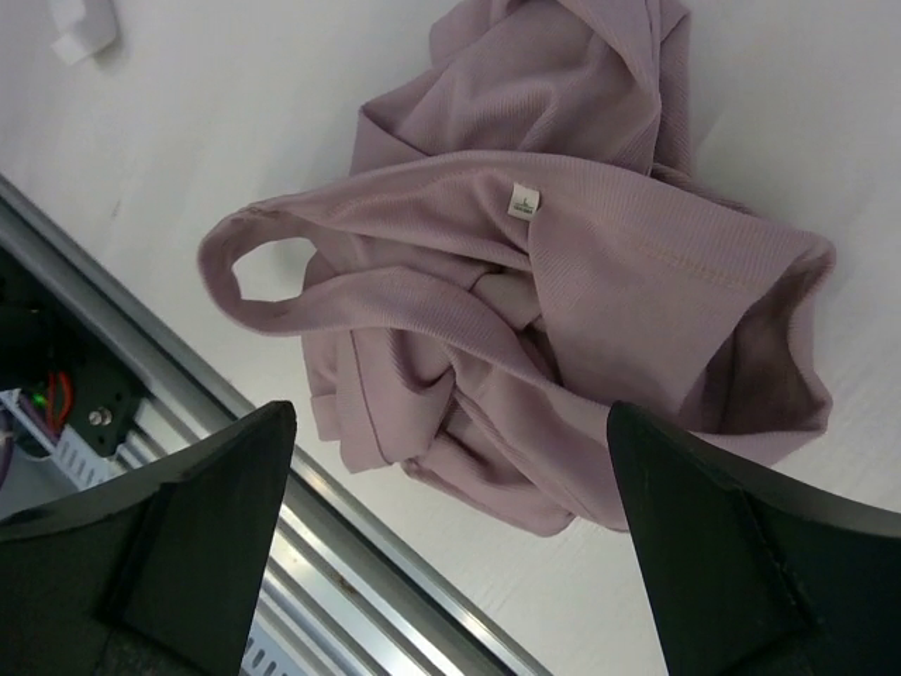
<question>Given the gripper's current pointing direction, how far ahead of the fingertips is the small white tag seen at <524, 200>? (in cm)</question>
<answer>Roughly 10 centimetres</answer>
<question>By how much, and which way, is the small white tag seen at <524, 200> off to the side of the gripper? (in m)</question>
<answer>0.03 metres right</answer>
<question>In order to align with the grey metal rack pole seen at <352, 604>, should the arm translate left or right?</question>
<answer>Left</answer>
